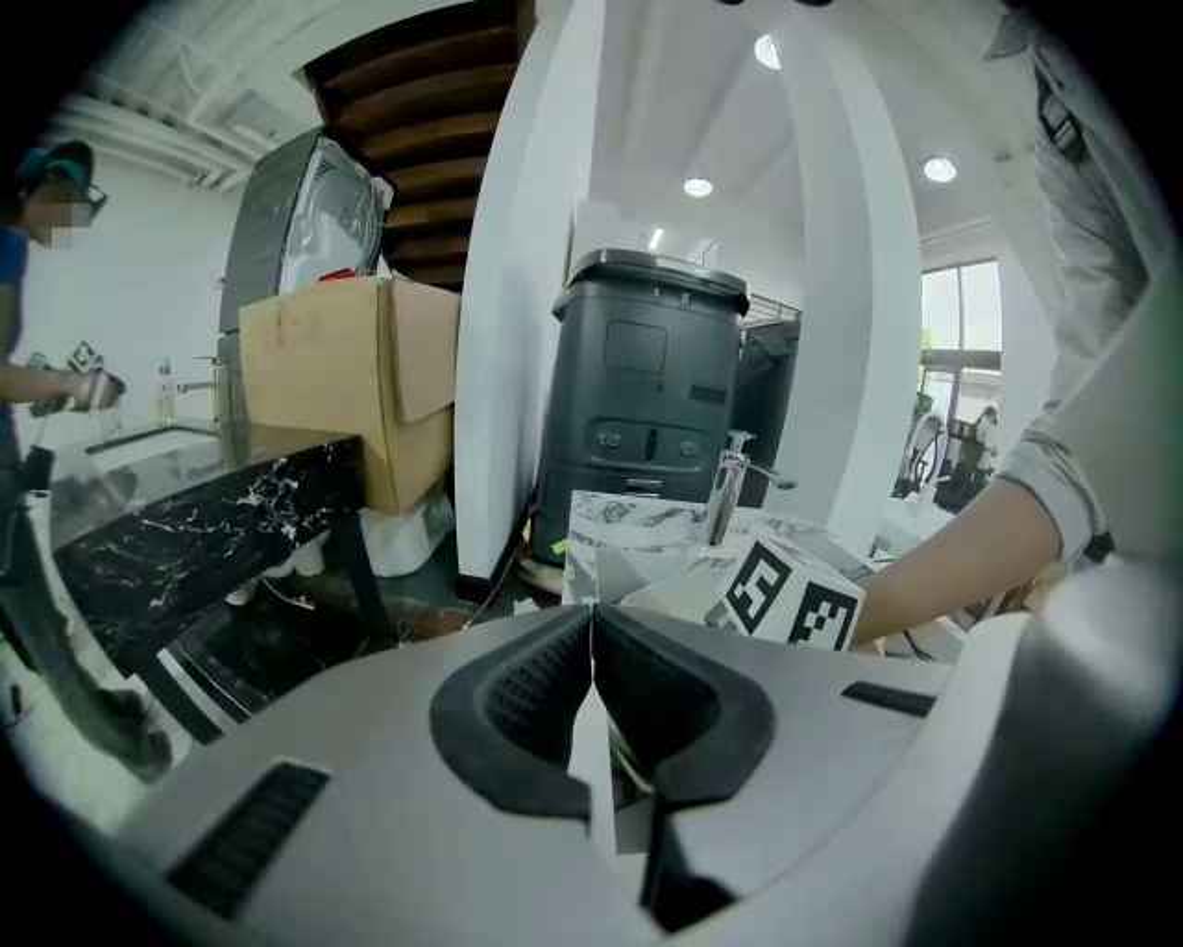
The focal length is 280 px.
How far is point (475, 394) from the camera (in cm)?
64.8
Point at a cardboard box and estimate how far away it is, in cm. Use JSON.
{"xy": [341, 380], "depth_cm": 41.2}
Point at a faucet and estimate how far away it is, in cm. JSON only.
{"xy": [731, 487], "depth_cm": 39.3}
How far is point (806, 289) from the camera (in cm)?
59.1
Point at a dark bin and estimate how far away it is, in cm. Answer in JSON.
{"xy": [647, 400], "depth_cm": 74.6}
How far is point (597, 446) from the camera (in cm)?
77.7
